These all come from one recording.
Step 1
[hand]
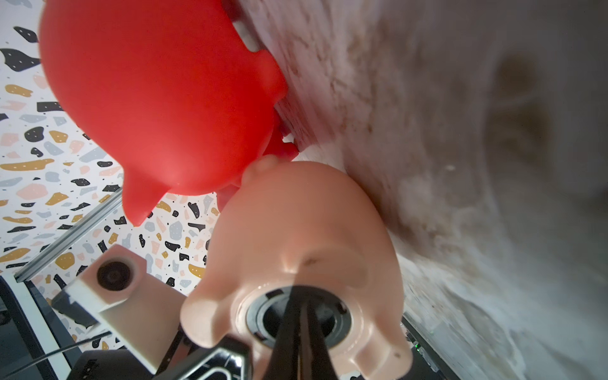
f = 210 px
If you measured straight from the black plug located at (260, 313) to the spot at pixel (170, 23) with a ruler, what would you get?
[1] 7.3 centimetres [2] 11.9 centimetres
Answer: [2] 11.9 centimetres
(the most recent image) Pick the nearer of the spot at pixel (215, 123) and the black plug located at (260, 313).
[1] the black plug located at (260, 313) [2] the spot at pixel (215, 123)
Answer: [1] the black plug located at (260, 313)
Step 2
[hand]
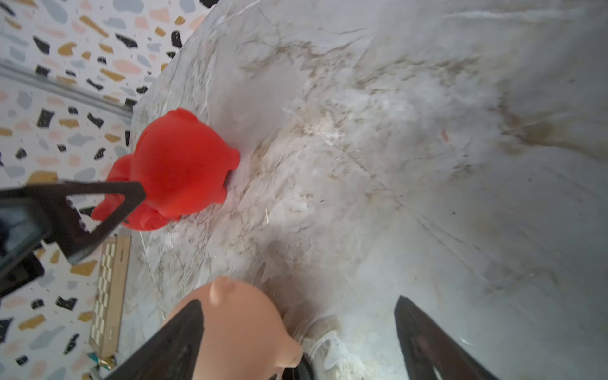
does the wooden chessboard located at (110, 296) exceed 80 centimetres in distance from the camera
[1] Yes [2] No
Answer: [2] No
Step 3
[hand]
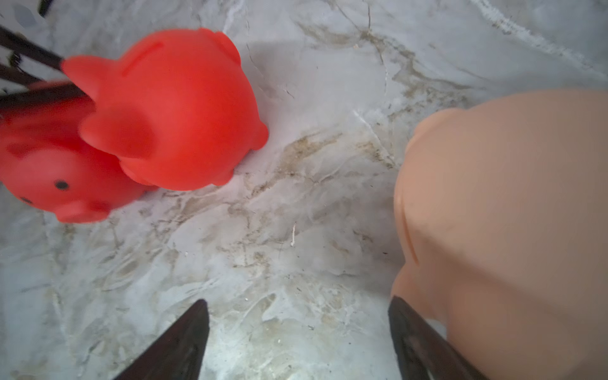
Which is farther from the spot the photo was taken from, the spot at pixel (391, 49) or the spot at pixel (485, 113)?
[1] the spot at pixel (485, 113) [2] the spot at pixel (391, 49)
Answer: [2] the spot at pixel (391, 49)
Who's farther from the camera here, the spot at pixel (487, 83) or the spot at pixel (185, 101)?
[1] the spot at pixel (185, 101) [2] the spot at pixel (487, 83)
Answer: [2] the spot at pixel (487, 83)
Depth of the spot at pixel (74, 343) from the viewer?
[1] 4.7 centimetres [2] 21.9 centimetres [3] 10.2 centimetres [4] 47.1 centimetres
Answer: [2] 21.9 centimetres
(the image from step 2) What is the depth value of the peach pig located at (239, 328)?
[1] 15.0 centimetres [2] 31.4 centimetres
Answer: [1] 15.0 centimetres
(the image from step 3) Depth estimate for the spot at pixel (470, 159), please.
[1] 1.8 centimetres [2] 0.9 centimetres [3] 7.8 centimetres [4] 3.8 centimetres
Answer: [3] 7.8 centimetres
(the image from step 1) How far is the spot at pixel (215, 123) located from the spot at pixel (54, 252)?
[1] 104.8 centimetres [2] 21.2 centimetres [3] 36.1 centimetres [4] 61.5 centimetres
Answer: [1] 104.8 centimetres
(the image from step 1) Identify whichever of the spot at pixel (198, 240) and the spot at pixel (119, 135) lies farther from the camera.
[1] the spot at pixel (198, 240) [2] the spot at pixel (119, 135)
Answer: [1] the spot at pixel (198, 240)
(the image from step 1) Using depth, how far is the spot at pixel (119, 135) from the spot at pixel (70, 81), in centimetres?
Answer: 2.6 centimetres.
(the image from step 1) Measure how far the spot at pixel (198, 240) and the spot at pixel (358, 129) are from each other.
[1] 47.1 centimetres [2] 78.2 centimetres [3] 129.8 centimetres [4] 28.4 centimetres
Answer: [2] 78.2 centimetres
